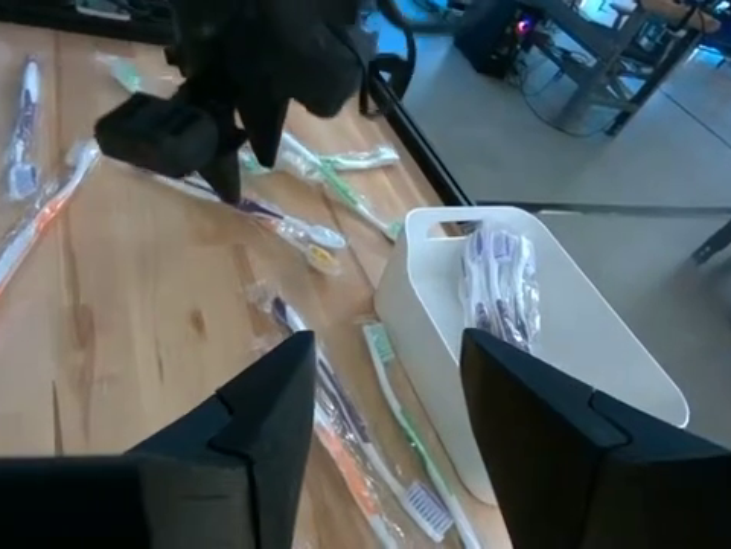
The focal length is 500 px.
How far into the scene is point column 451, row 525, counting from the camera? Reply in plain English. 0.28 m, roughly.
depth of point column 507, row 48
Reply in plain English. It's roughly 3.23 m from the lens.
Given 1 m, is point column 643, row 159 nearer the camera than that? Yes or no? no
